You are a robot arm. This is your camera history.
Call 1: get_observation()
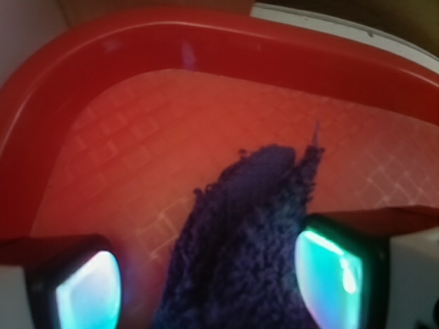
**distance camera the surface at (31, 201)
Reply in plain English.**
6.5 cm.

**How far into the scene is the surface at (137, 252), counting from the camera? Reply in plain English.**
It's about 6.6 cm away.

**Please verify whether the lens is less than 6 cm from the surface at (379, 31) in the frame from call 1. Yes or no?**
No

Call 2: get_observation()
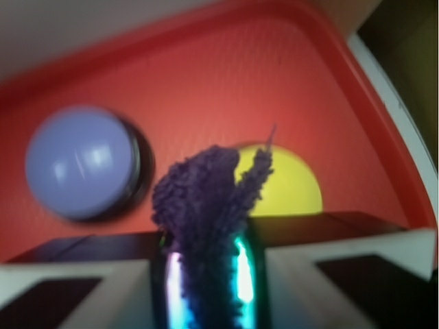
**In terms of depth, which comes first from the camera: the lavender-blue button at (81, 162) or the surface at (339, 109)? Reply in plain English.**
The lavender-blue button at (81, 162) sits closer.

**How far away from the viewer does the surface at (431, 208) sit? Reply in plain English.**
Around 17.0 cm.

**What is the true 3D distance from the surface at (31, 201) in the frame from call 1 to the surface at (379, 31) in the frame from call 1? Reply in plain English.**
About 18.6 cm, straight-line.

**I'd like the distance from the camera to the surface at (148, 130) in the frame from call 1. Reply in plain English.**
It's roughly 8.0 cm from the lens.

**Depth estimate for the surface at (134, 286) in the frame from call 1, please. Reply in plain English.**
Estimated at 6.3 cm.

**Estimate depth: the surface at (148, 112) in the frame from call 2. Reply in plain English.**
18.4 cm or so.

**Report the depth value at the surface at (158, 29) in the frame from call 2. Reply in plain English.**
Roughly 18.6 cm from the viewpoint.

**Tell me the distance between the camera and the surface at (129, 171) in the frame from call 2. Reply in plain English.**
Maybe 14.6 cm.

